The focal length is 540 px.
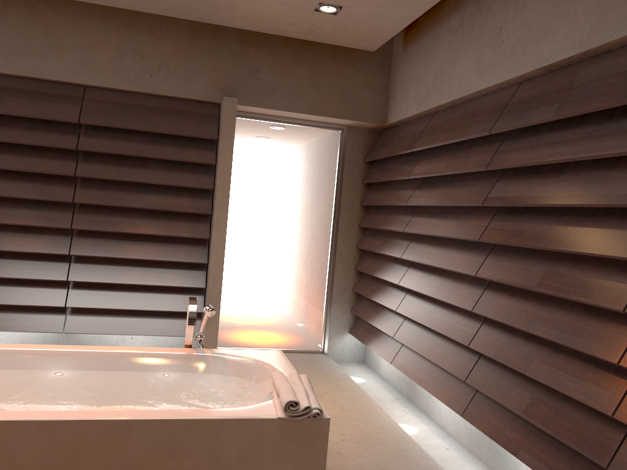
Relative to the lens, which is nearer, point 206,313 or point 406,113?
point 206,313

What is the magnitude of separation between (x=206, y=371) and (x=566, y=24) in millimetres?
2286

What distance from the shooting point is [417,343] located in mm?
3516

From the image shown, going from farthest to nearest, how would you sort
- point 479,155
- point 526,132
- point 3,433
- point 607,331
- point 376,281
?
point 376,281 → point 479,155 → point 526,132 → point 607,331 → point 3,433

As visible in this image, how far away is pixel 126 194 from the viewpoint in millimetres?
4008

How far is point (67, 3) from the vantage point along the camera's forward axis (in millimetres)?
3869

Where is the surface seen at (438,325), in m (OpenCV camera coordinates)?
(0.75, 0.54, 3.24)

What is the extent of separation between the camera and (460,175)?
331cm

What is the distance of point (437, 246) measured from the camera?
11.3ft

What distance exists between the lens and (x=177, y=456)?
1.77 metres

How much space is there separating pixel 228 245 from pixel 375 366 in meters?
1.60

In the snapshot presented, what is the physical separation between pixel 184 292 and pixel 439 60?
2.51m

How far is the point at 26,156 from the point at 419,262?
2.83m

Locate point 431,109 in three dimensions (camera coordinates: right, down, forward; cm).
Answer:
(82, -87, 376)

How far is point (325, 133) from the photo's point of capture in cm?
468

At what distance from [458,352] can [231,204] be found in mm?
2270

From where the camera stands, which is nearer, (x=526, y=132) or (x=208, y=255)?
(x=526, y=132)

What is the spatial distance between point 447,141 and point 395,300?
124cm

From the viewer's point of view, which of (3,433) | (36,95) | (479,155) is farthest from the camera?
(36,95)

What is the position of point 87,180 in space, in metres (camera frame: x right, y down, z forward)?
(-1.65, -0.40, 3.98)

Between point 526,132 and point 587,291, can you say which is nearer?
point 587,291

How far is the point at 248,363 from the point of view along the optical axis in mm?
2541

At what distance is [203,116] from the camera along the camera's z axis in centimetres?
416
